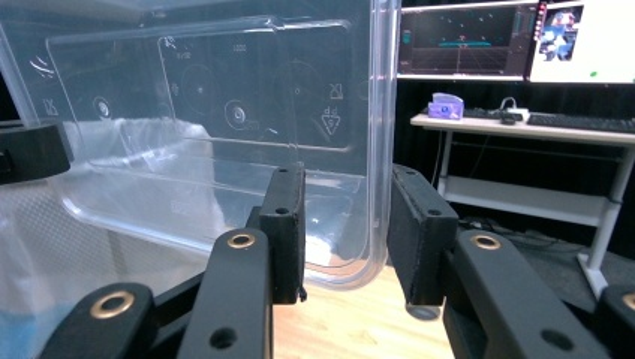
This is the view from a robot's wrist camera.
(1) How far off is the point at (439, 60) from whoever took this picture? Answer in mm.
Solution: about 1626 millimetres
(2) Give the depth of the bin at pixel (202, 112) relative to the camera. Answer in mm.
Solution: about 187 millimetres
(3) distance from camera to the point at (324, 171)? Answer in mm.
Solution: about 170 millimetres
